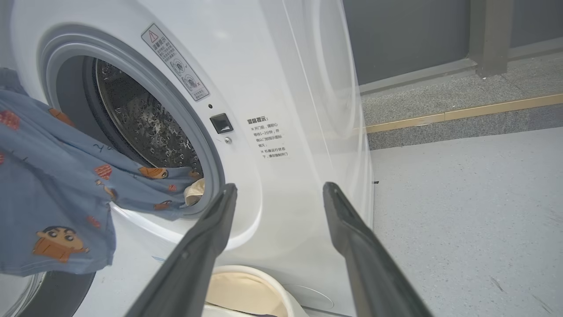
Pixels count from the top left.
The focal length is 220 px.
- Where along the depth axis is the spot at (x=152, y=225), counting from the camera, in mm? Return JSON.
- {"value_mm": 508}
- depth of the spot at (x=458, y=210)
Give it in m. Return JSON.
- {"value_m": 0.572}
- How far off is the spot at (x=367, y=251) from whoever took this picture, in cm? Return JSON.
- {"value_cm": 6.9}
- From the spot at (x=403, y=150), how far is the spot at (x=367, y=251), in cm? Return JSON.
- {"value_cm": 89.3}
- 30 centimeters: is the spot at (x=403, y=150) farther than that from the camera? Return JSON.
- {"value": true}
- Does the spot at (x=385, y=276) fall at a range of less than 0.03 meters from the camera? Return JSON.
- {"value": false}
